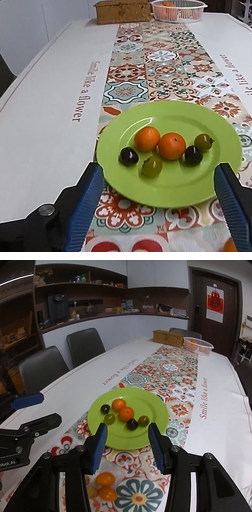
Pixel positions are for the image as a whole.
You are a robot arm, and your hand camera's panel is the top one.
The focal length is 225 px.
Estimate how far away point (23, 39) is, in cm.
133.5
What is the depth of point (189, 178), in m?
0.297
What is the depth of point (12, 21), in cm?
117.4
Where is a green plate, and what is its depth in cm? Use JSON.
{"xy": [179, 190], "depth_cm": 27.5}
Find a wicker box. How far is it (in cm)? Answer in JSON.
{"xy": [123, 10], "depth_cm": 94.4}
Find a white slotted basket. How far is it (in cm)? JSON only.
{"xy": [190, 17], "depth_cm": 95.2}
